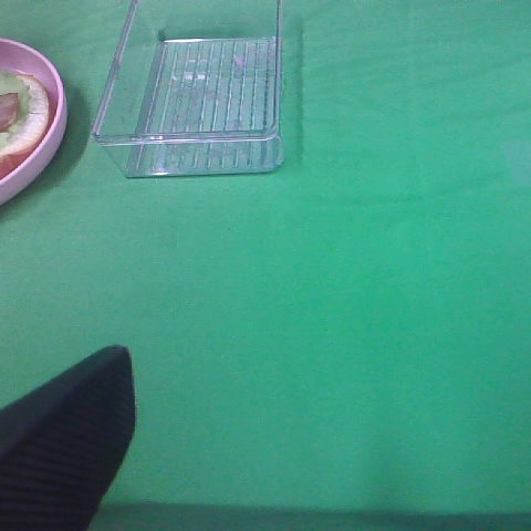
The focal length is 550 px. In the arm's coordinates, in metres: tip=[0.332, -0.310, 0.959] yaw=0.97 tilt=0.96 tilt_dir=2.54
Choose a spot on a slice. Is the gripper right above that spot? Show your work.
Slice: pixel (14, 143)
Spot straight below the gripper: (334, 530)
Gap right in the picture ~ -0.242 m
Gap up in the picture ~ 0.263 m
Picture right, in the arm's axes = (cos(yaw), sin(yaw)) = (cos(0.97), sin(0.97)) = (0.565, 0.825)
Picture up, in the arm's axes = (-sin(yaw), cos(yaw)) = (-0.825, 0.565)
Move = gap right * picture right + gap up * picture up = -0.242 * (0.565, 0.825) + 0.263 * (-0.825, 0.565) = (-0.354, -0.051) m
Target = tip + move = (0.332, -0.310) + (-0.354, -0.051) = (-0.022, -0.361) m
Length of the move = sqrt((-0.354)**2 + (-0.051)**2) = 0.358 m
Lined up (within 0.02 m)? 0.358 >= 0.02, so no
